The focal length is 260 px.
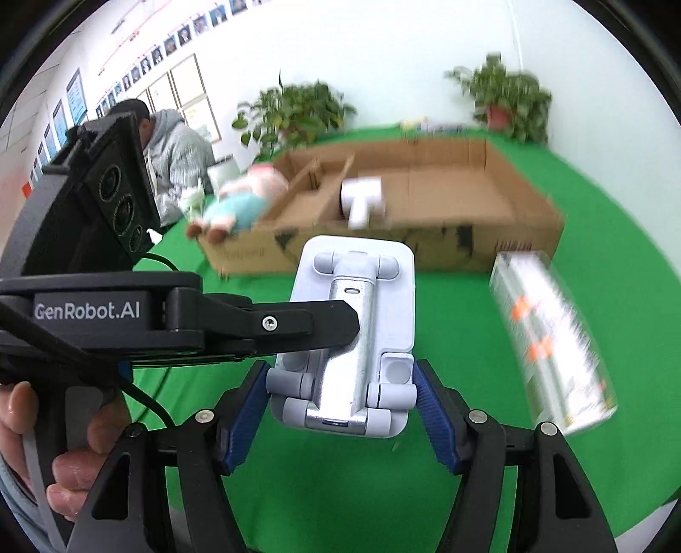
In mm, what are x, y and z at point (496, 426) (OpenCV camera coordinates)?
(48, 39, 64)

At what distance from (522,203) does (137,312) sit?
381 mm

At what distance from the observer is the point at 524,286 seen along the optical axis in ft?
0.57

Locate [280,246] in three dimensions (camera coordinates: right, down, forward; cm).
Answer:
(-6.2, -5.3, 26.6)

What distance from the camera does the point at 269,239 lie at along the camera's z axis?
0.26 meters

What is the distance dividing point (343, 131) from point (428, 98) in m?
0.40

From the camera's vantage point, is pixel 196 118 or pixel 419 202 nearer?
pixel 419 202

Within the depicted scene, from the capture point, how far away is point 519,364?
164 mm

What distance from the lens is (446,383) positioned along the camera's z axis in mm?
172

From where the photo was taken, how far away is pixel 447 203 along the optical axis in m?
0.34

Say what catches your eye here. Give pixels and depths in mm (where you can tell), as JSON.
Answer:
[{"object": "stand", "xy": [349, 379], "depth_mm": 98}, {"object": "clear cylinder pack", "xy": [553, 336]}, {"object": "box", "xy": [426, 204], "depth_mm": 346}, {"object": "green cloth", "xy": [617, 255]}, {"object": "person", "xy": [175, 158], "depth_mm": 684}]

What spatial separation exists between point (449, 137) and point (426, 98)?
2.250 feet

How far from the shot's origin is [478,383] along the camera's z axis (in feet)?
0.54

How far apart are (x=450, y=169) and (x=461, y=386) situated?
16.60 inches

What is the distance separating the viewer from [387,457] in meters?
0.14

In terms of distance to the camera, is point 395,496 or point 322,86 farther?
point 322,86

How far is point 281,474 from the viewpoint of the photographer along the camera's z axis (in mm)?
145

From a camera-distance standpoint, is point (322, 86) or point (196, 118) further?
point (196, 118)
